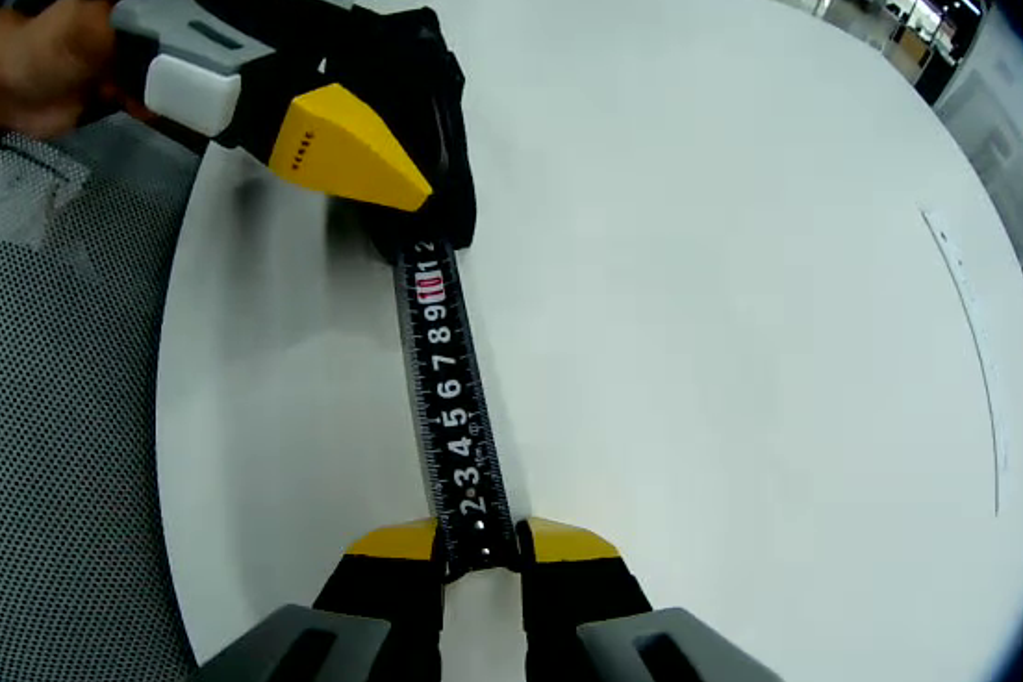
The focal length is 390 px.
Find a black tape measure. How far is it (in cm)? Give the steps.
Location: (460, 454)
Opposite edges: (413, 415), (484, 399)
Span in the image = √((484 - 413)² + (415 - 399)²) = 73 px
True span ≈ 2.3 cm
Depth = focal length · true span / span in the image = 390 · 2.3 / 73 = 12.3 cm
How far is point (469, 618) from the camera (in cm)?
11.4
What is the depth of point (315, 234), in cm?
17.6
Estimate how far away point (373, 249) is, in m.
0.17
